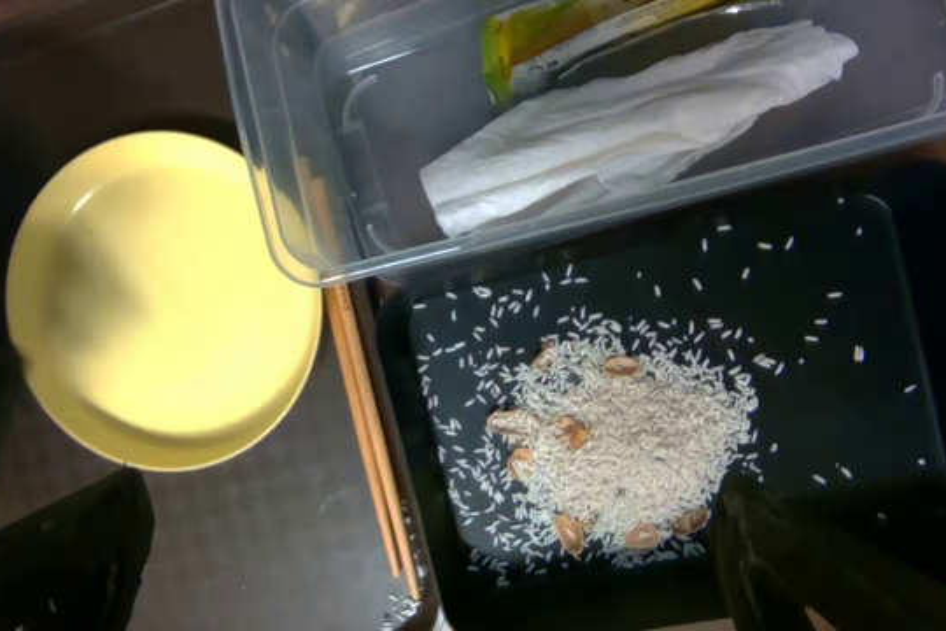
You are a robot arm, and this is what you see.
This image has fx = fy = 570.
Please report the distance between the fingertips and the black tray at <840, 414>. I need it in centimetres.
Answer: 28.3 cm.
